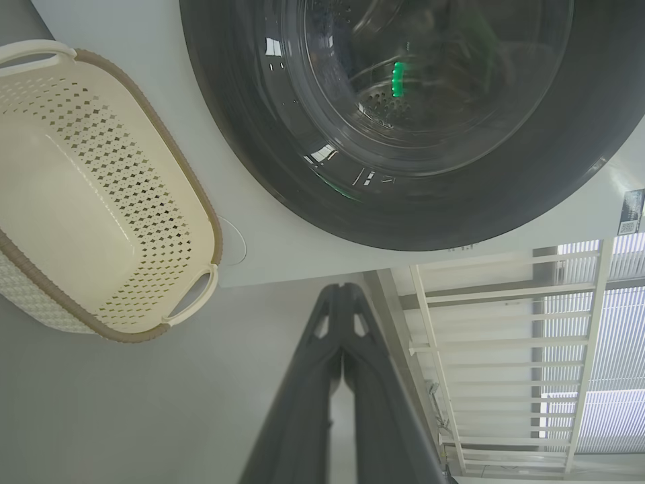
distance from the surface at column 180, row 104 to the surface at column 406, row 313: 1548 millimetres
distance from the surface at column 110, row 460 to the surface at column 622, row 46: 709 millimetres
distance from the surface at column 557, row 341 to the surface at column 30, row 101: 1973 millimetres
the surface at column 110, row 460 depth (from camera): 425 millimetres
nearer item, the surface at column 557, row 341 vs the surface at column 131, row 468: the surface at column 131, row 468
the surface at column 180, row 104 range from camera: 417 millimetres
